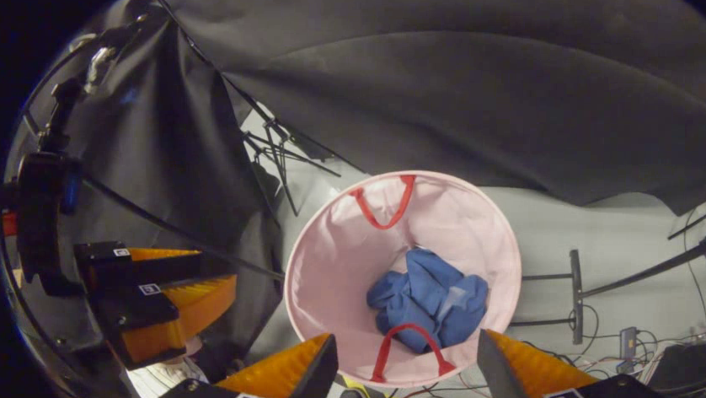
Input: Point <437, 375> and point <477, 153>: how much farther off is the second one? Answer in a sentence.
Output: Subtracting the depth of point <437, 375> from that of point <477, 153> gives 15.2 in.
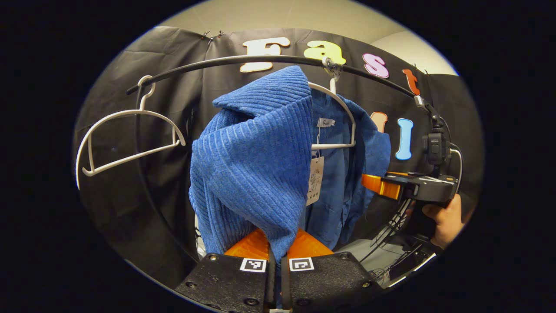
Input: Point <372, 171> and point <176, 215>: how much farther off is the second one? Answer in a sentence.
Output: Subtracting the depth of point <372, 171> from that of point <176, 215> gives 8.9 in.
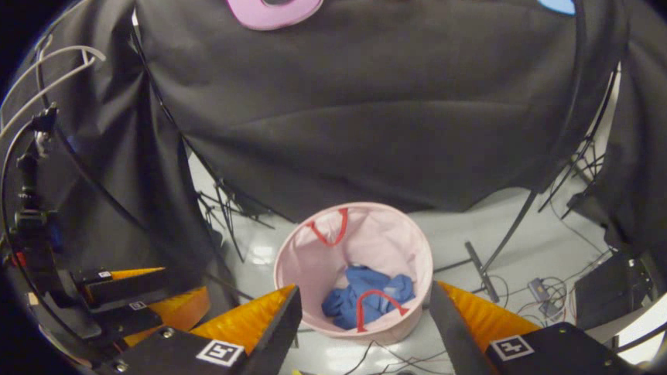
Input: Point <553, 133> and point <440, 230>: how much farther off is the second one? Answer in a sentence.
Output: Subtracting the depth of point <553, 133> from that of point <440, 230> gives 16.0 in.
